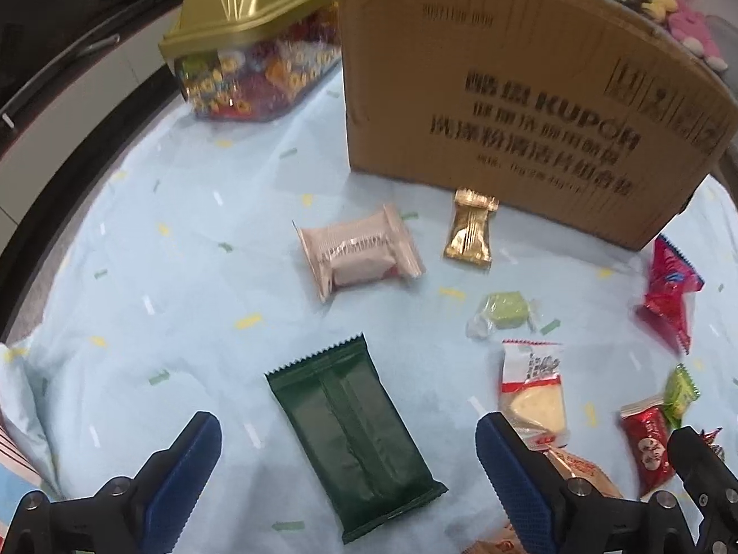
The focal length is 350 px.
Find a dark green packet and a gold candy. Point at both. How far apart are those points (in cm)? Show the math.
Dark green packet: pixel (366, 460), depth ~ 15.2 cm
Gold candy: pixel (469, 237), depth ~ 19.8 cm
Difference in the image plane ~ 13.3 cm
Depth difference = 19.8 - 15.2 = 4.6 cm
Straight-line distance = sqrt(difference in the image plane**2 + depth difference**2) = sqrt(13.3**2 + 4.6**2) = 14.1 cm
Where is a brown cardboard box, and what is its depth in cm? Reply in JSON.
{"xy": [519, 87], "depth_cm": 12.9}
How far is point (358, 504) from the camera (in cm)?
14.4
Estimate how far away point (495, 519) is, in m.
0.142
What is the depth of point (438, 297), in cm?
19.1
